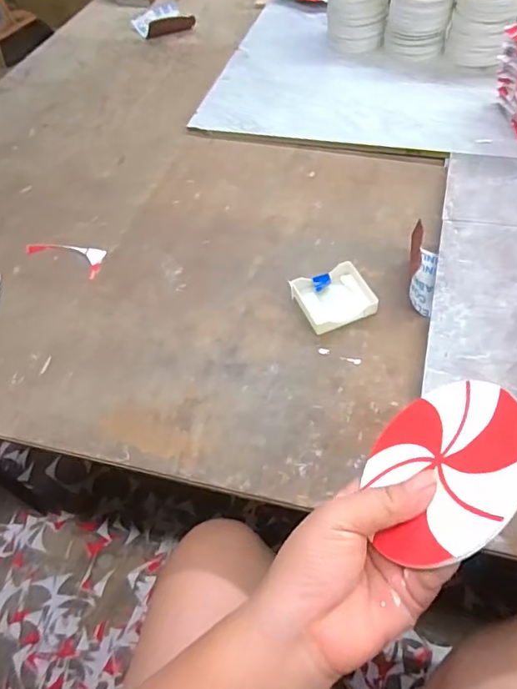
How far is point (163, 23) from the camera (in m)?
1.030
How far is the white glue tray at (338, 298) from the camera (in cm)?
58.9
